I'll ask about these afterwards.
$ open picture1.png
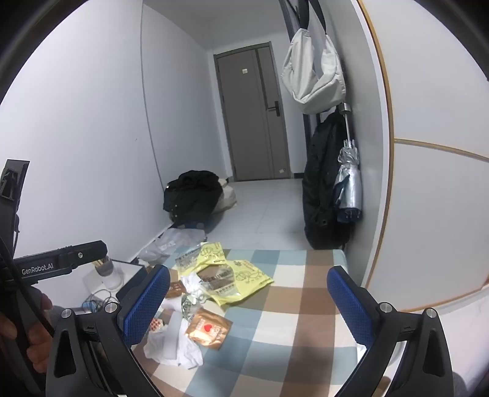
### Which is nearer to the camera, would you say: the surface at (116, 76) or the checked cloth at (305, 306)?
checked cloth at (305, 306)

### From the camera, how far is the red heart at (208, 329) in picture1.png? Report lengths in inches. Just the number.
10.0

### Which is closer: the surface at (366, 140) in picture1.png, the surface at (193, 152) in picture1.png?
surface at (366, 140) in picture1.png

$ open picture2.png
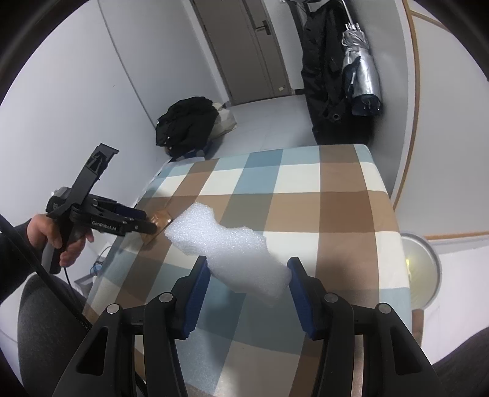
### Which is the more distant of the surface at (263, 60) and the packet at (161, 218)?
surface at (263, 60)

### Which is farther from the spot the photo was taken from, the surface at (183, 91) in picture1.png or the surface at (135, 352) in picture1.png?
surface at (183, 91) in picture1.png

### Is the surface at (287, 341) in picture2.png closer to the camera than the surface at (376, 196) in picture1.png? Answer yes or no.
yes

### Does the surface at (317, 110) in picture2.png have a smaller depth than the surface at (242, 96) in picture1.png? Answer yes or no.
yes

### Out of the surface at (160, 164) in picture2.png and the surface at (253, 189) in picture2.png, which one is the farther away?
surface at (160, 164) in picture2.png

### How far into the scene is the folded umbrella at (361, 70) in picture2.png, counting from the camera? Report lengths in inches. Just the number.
9.5

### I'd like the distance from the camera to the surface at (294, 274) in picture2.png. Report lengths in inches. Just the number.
3.9

